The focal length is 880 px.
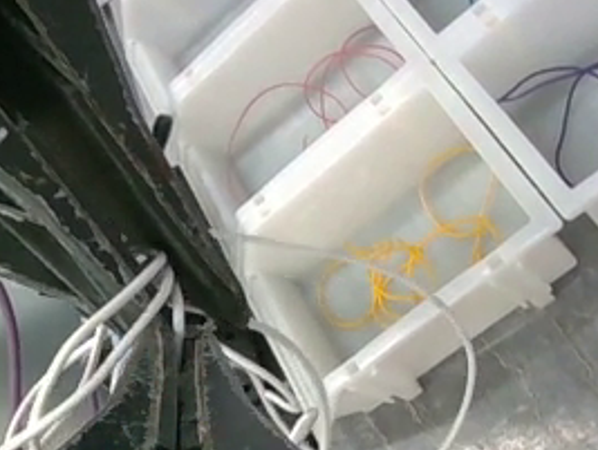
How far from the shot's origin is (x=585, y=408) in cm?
46.5

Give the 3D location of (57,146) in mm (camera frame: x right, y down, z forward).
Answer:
(-43, -14, 153)

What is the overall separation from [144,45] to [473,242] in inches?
12.08

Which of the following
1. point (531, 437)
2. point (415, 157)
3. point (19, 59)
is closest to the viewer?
point (19, 59)

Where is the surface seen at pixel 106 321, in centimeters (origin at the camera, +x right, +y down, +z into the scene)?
(-3.4, 1.7, 15.1)

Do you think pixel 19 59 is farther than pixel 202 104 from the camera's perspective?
No

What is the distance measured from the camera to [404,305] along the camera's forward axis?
52.9cm

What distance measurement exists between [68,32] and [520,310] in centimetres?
39.3

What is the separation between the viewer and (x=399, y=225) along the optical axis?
0.548 metres

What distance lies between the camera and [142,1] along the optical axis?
0.655 metres

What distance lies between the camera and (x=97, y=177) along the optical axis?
0.511 feet

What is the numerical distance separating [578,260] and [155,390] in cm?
41.8

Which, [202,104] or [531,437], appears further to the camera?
[202,104]

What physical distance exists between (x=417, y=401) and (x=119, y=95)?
39.3 centimetres

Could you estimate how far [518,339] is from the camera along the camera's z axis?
1.623 ft

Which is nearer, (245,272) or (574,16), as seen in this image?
(574,16)

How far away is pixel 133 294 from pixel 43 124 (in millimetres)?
35

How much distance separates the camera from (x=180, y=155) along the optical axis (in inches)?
23.91

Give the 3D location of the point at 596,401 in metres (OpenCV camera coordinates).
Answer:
(0.150, 0.090, 0.464)

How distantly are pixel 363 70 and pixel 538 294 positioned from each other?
0.680ft

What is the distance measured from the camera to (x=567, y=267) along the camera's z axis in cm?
48.8

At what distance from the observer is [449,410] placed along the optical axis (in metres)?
0.502

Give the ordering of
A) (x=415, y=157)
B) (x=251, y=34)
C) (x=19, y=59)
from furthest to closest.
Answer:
1. (x=251, y=34)
2. (x=415, y=157)
3. (x=19, y=59)
